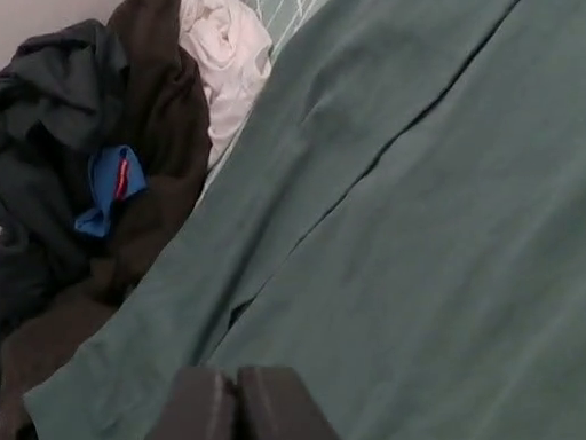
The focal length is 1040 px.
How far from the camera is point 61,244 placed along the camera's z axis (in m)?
0.805

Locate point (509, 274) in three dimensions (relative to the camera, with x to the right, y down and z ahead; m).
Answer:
(0.075, 0.019, 0.373)

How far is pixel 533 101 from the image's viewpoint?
0.396m

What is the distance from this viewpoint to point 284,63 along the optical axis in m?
0.654

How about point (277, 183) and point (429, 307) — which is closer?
point (429, 307)

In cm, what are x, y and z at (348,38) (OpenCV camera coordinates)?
(3.0, -9.7, 55.5)

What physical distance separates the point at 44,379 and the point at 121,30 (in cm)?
26.6

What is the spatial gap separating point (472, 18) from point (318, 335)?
0.159 metres

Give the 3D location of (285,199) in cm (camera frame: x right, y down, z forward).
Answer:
(-0.4, -1.1, 58.2)

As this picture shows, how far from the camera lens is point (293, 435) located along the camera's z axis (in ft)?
0.320

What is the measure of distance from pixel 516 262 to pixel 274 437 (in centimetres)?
28.5

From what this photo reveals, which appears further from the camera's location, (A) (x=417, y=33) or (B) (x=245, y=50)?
(B) (x=245, y=50)

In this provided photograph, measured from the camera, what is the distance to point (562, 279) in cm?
34.6

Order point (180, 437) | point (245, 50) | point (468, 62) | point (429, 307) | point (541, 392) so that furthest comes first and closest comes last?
1. point (245, 50)
2. point (468, 62)
3. point (429, 307)
4. point (541, 392)
5. point (180, 437)

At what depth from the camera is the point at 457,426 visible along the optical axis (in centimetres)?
37.0

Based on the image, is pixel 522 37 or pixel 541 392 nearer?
pixel 541 392

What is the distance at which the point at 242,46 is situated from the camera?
2.475 ft

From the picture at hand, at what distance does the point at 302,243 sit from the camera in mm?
534

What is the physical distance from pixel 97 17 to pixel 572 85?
52.9cm

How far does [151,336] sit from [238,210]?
110mm

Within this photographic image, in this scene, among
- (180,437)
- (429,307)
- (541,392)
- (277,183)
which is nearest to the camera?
(180,437)

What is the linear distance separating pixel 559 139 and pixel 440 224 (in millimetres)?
68

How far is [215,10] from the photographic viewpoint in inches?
30.73
